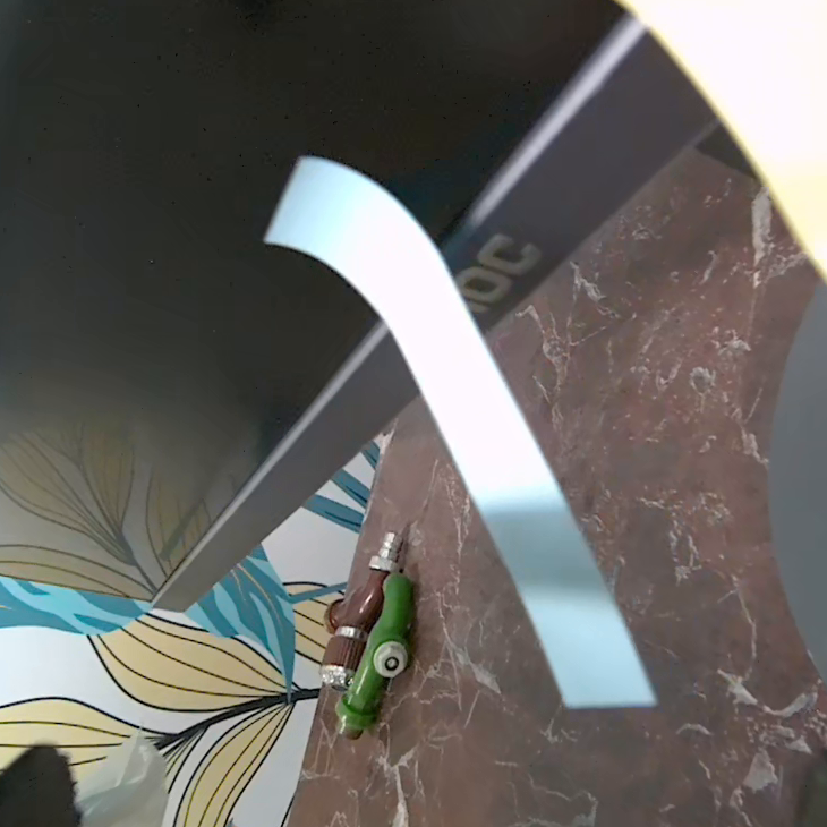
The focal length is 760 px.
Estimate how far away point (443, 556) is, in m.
0.522
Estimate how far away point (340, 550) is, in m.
0.762
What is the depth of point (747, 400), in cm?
30.5
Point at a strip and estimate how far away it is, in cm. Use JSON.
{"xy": [334, 220], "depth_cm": 10.2}
